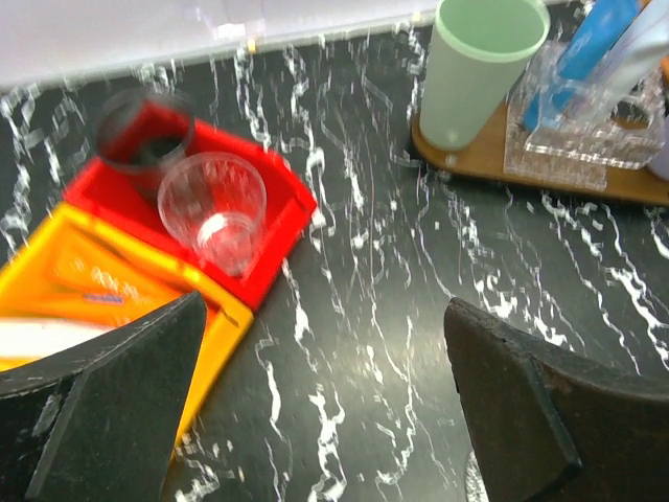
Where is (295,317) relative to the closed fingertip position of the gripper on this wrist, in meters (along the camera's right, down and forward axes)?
(-0.027, 0.040, 0.231)

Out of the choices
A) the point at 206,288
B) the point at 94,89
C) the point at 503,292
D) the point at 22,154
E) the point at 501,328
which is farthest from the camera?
the point at 94,89

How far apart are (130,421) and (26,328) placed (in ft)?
0.85

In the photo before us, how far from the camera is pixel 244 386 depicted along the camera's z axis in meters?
0.36

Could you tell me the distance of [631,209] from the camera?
1.387ft

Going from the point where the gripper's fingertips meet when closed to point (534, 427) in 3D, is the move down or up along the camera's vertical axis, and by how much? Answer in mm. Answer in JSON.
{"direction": "down", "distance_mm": 17}

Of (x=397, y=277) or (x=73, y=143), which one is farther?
(x=73, y=143)

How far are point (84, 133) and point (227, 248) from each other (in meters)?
0.27

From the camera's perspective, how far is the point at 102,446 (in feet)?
0.27

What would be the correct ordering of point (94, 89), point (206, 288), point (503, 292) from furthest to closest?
1. point (94, 89)
2. point (503, 292)
3. point (206, 288)

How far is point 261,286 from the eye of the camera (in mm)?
353

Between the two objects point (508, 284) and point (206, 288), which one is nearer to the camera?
point (206, 288)

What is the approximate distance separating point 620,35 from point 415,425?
0.36 meters

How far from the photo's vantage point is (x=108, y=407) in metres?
0.09

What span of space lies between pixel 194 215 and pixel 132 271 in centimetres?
7.7

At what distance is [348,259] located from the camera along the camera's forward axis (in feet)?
1.32

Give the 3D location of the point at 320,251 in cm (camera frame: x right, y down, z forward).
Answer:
(-0.6, -0.2, 40.6)

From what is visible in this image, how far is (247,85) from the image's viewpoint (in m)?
0.49

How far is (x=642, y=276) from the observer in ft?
1.29

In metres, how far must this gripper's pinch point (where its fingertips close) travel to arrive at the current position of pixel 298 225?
0.24

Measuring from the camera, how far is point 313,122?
46.7 cm

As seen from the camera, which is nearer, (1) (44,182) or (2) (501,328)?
(2) (501,328)

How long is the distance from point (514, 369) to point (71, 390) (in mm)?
90

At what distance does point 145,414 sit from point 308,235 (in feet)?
1.04

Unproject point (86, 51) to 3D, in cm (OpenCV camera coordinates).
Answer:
(-29.5, -24.7, 49.5)

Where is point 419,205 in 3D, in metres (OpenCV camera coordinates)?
(0.096, -0.050, 0.425)

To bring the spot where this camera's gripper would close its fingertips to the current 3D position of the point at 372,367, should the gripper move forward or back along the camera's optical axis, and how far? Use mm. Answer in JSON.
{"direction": "forward", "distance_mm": 214}
